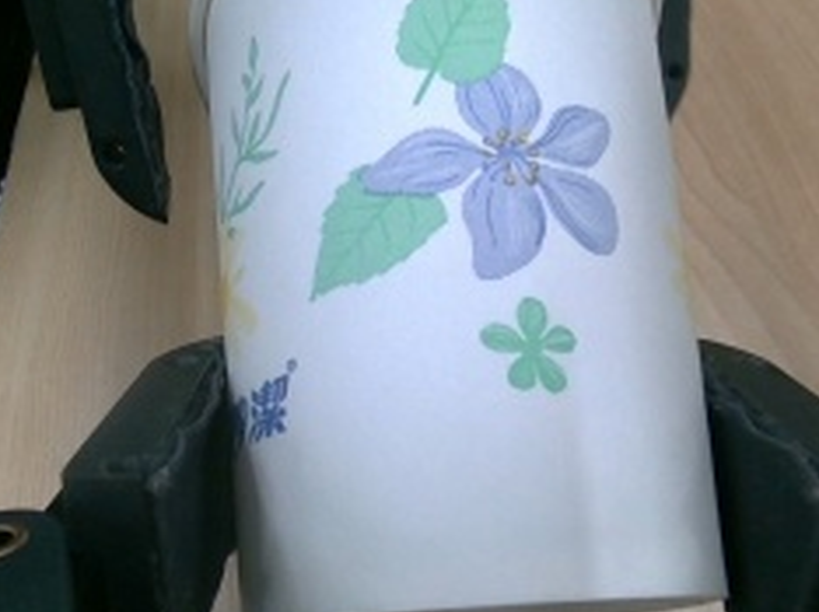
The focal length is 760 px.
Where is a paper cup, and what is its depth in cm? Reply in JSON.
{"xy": [477, 459], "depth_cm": 7.0}
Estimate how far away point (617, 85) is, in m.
0.082
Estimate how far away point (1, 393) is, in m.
0.239
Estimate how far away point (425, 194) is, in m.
0.075
